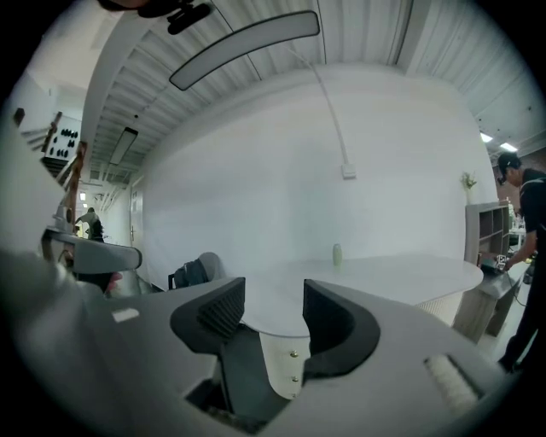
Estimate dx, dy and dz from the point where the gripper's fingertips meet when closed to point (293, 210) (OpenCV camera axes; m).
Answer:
(0.122, -0.098, 0.761)

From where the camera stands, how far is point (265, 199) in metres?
0.93

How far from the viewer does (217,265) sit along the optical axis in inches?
39.80

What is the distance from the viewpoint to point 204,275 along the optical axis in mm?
1017

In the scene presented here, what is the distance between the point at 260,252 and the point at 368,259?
755 millimetres

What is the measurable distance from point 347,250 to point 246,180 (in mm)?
885

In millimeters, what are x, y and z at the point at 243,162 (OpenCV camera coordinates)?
(-274, -446, 990)

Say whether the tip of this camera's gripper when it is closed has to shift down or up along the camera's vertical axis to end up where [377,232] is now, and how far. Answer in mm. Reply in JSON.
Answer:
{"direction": "down", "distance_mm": 48}

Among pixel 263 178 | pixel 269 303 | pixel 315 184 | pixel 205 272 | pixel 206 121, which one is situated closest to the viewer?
pixel 269 303

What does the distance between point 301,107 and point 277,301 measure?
4.226 ft

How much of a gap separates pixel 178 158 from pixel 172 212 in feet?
2.17

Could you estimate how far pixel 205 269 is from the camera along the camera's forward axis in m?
1.05

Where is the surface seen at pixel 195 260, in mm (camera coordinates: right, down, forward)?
(-757, 408, 1050)

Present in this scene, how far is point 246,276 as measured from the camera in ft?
3.20

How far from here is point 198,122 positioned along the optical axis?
3.929 feet

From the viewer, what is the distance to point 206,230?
1102 millimetres

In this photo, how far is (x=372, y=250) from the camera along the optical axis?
712mm

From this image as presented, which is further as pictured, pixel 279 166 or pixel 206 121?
pixel 206 121

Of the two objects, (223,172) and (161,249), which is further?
(161,249)

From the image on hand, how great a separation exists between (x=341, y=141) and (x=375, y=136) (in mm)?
265

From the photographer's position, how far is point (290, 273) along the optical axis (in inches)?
26.51

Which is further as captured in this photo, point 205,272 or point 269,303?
point 205,272

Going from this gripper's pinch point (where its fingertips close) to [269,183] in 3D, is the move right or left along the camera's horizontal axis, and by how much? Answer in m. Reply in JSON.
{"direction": "left", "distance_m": 0.050}

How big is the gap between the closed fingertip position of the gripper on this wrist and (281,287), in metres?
0.49

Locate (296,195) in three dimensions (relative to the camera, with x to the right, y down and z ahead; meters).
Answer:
(0.133, -0.144, 0.863)

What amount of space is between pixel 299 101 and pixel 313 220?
3.233 feet

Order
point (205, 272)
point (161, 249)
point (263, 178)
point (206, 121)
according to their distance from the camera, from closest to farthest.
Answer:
point (263, 178), point (205, 272), point (206, 121), point (161, 249)
